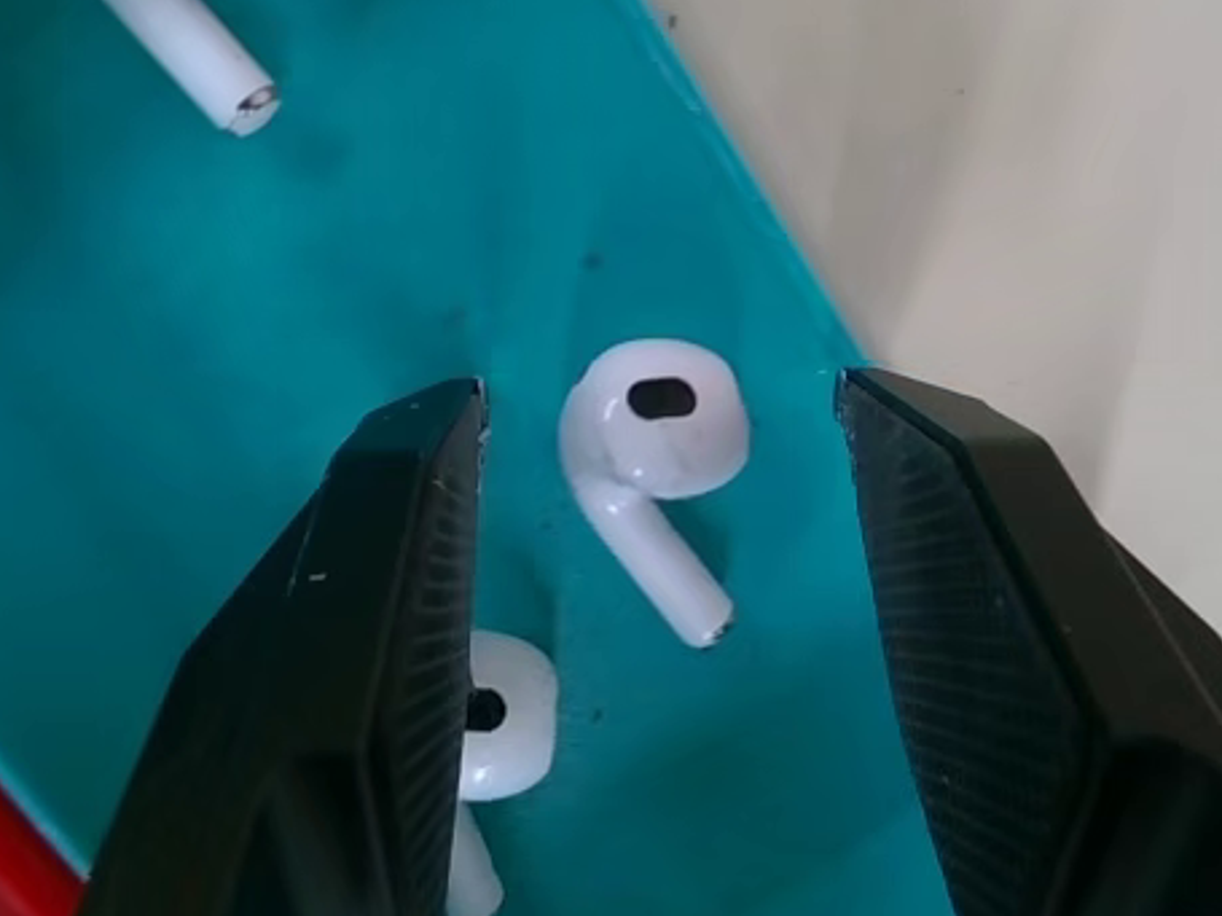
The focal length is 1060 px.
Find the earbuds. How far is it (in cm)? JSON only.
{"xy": [653, 436], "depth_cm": 10.7}
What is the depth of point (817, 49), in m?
0.12
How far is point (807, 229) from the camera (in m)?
0.12
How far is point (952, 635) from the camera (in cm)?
7.3
